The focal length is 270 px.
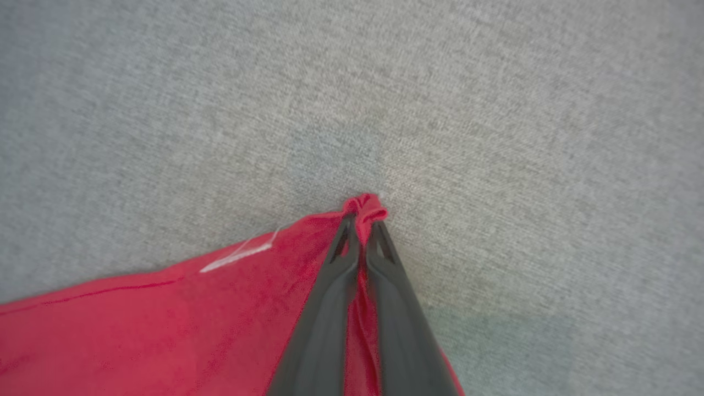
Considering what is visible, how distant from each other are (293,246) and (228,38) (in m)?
0.077

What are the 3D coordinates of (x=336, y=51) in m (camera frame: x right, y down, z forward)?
(-0.005, -0.051, 0.093)

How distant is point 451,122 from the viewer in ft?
0.309

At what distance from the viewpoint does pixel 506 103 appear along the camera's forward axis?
9.4 centimetres

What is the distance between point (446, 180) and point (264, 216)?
0.216 feet

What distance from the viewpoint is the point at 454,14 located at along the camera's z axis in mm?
93

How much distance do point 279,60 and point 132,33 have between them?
5.5cm

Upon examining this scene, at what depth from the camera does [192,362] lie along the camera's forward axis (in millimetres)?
96

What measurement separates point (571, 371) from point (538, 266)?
0.045 m

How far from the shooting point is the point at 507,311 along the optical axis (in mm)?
98

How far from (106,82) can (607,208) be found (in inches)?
7.44

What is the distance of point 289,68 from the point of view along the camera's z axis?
93mm

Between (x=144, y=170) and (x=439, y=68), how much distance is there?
0.112 metres

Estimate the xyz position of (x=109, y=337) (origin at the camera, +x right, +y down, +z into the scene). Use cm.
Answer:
(-9.0, 5.2, 9.6)

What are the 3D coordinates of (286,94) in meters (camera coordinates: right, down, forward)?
(-0.023, -0.036, 0.094)

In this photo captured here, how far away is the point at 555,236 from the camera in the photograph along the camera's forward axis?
9.6cm

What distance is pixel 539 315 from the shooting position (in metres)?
0.098

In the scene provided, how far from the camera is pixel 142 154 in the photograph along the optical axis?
95mm
